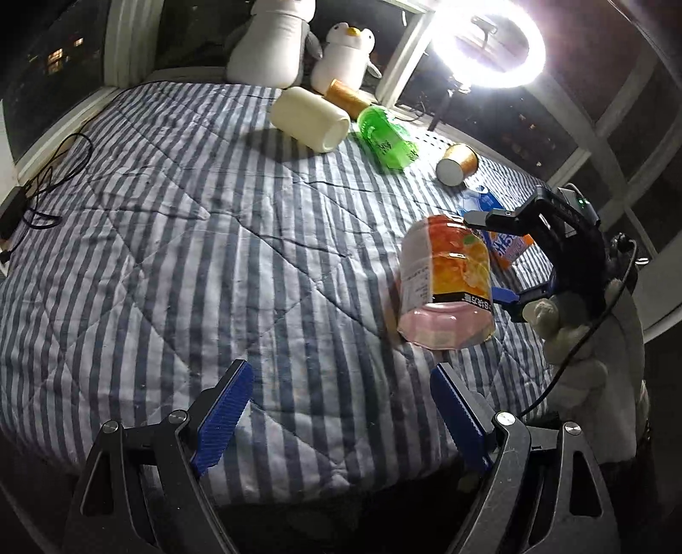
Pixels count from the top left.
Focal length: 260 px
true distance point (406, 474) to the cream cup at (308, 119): 41 cm
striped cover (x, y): (192, 222)
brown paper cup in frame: 1
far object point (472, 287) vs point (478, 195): point (478, 195)
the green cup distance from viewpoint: 36 cm
